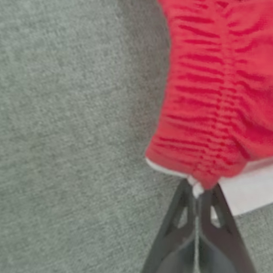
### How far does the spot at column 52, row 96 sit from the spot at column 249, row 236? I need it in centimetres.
8 centimetres

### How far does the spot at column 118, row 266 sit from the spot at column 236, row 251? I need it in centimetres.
5 centimetres

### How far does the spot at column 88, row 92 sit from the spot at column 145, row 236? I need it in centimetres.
5 centimetres

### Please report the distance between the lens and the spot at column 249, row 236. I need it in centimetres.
11 centimetres

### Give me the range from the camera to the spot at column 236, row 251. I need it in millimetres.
68 millimetres

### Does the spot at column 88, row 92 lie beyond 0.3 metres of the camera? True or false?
False

